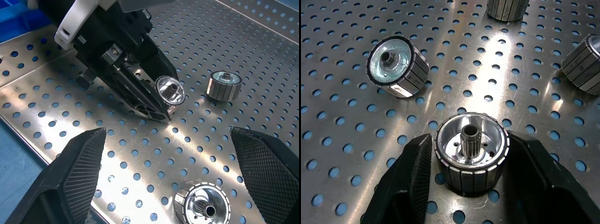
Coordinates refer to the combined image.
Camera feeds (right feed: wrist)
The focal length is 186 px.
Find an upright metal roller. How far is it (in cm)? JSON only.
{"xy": [470, 154], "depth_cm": 8.9}
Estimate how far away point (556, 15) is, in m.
0.190
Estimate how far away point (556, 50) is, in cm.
16.4
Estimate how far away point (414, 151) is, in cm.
8.9
